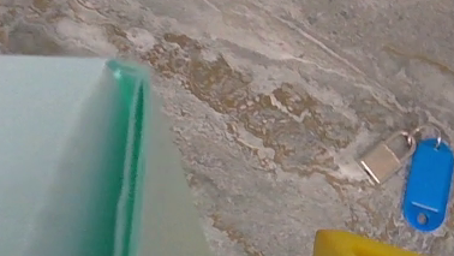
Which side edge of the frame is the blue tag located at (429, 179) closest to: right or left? Right.
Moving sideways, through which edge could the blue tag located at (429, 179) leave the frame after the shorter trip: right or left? Right.
